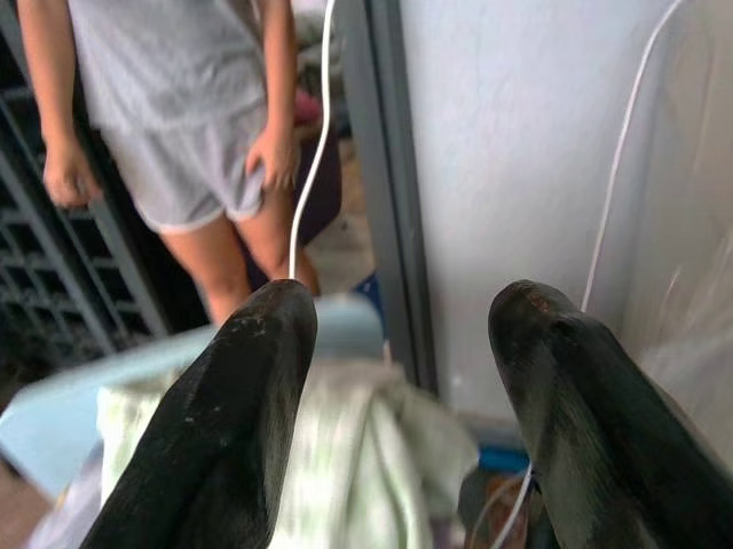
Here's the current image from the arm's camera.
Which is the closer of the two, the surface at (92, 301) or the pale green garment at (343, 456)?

the pale green garment at (343, 456)

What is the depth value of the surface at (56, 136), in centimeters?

approximately 81.2 cm

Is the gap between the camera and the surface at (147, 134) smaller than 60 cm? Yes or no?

no

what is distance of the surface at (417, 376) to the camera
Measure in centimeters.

approximately 93.0 cm

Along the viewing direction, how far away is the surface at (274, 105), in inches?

approximately 33.1 in

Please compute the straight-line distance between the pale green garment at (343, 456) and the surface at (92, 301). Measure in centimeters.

approximately 122.1 cm

